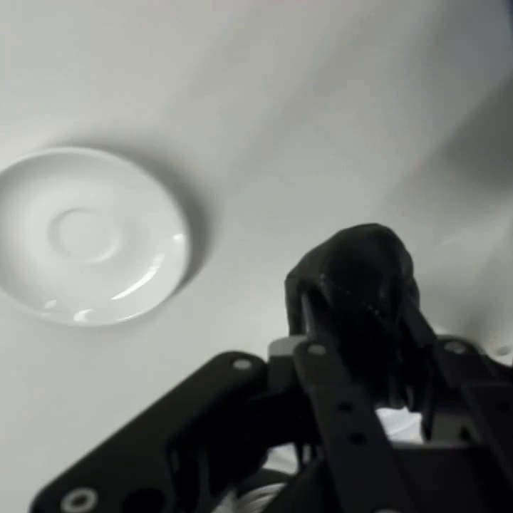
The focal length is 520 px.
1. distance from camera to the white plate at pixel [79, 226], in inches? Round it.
12 in.
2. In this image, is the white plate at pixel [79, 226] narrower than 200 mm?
Yep.
